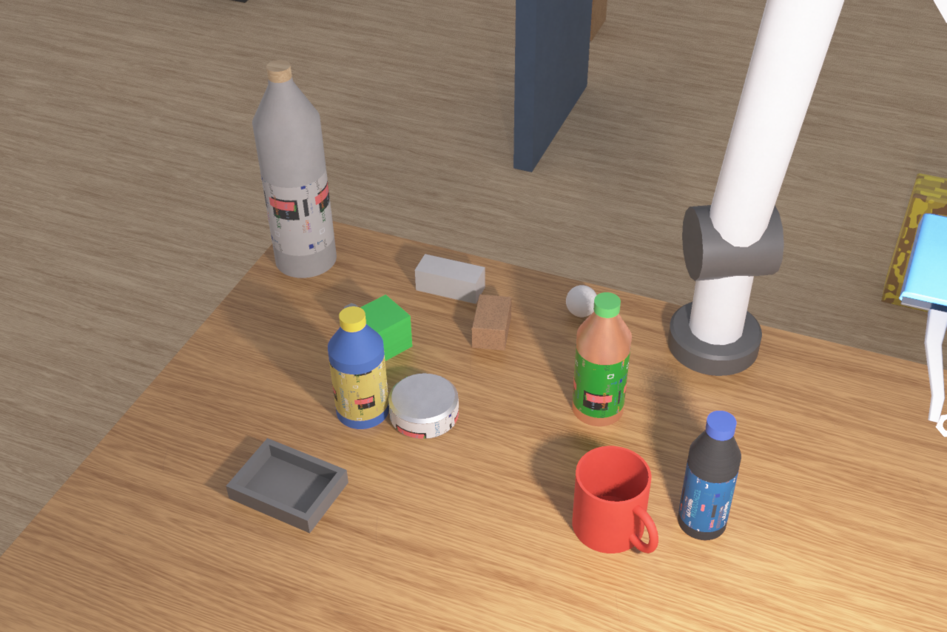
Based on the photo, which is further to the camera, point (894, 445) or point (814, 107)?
point (814, 107)

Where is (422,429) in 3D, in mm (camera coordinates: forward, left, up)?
(1333, 61, -136)

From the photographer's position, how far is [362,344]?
1288mm

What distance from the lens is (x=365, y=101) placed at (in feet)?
10.652

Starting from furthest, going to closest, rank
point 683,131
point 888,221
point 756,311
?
point 683,131, point 888,221, point 756,311

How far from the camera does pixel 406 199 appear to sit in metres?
2.882

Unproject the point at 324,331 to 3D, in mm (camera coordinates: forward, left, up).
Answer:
(1495, 200, -21)

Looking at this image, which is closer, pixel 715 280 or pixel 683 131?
pixel 715 280

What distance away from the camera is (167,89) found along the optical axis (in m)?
3.314

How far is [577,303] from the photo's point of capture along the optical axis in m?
1.483

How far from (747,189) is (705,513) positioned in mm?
356

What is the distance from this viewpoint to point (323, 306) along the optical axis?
1.533 meters

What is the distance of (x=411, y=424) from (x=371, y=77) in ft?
7.233

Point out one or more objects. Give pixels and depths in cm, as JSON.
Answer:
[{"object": "bottle", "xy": [710, 479], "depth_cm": 116.4}]

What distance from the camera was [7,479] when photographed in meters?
2.195

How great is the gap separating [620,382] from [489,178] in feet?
5.547

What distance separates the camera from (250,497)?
1.259 m

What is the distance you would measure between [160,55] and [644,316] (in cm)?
244.0
